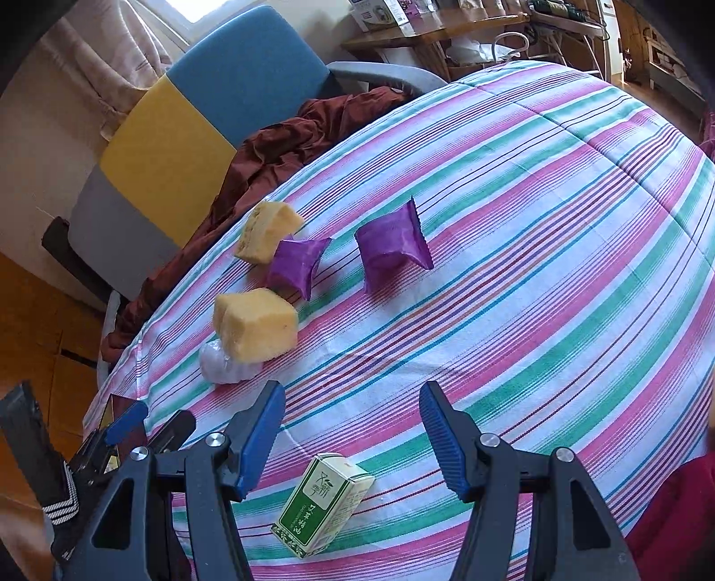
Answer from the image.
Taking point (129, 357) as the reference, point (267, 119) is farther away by 23.5 centimetres.
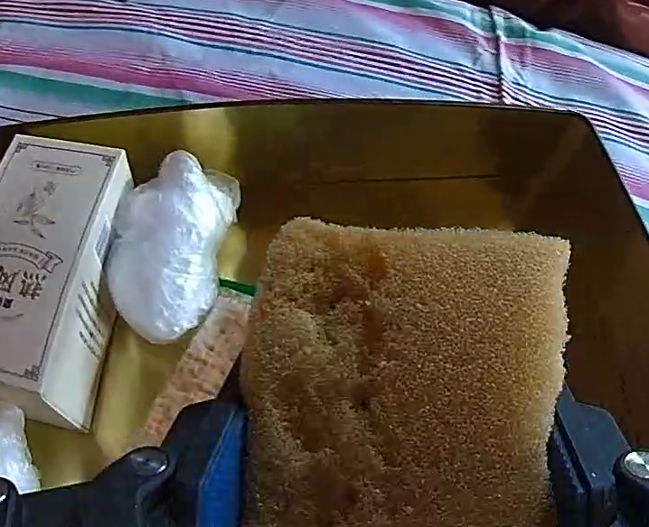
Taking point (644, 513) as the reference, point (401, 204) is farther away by 19.5 centimetres.
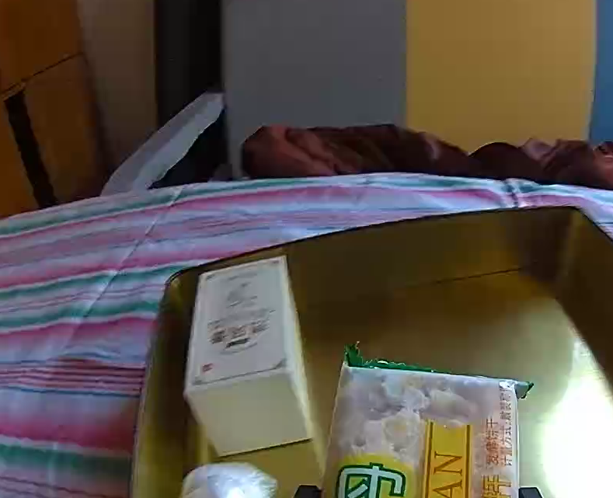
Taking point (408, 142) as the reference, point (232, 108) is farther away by 44.5 centimetres.
